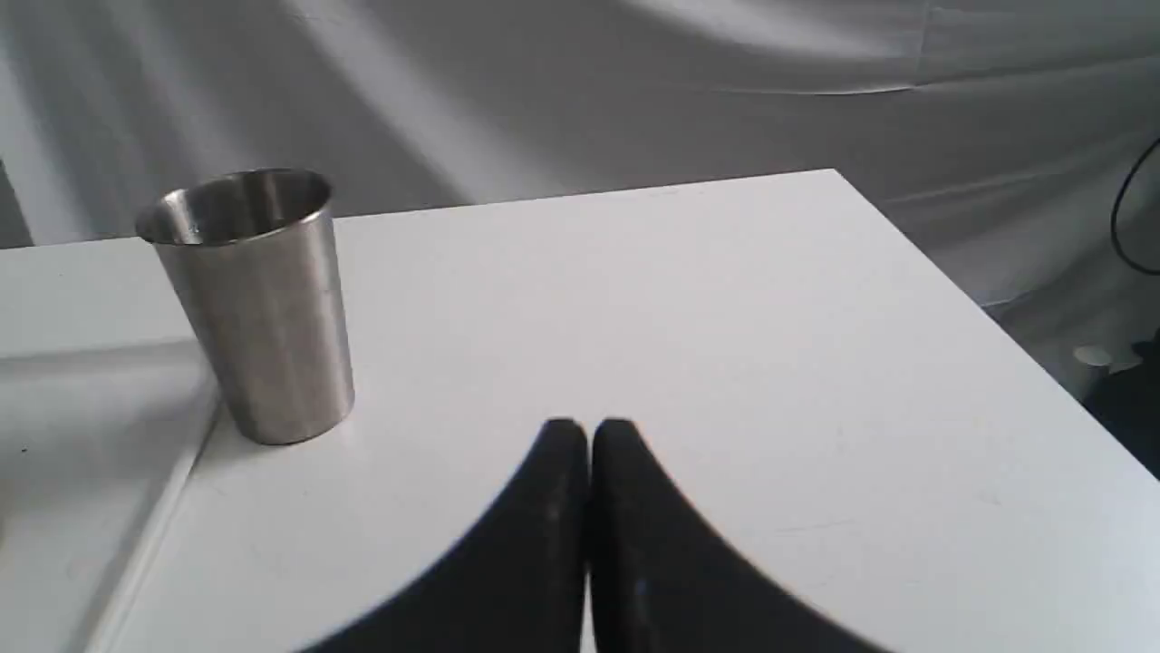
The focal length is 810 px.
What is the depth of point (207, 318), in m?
0.380
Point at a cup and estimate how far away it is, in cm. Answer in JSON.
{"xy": [258, 307], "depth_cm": 37.5}
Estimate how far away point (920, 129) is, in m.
1.263
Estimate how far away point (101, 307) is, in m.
0.552
